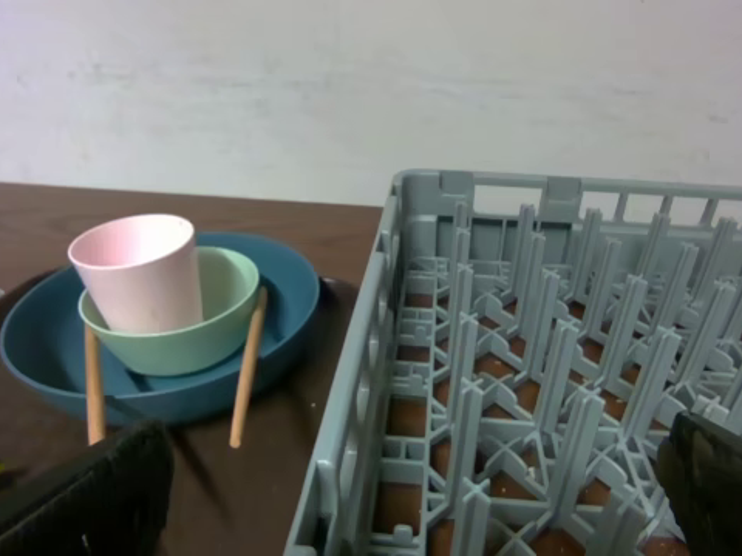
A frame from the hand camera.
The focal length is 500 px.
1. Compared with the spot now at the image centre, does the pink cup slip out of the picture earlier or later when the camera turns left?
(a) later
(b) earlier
(a) later
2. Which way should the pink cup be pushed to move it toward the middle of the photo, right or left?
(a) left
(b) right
(b) right
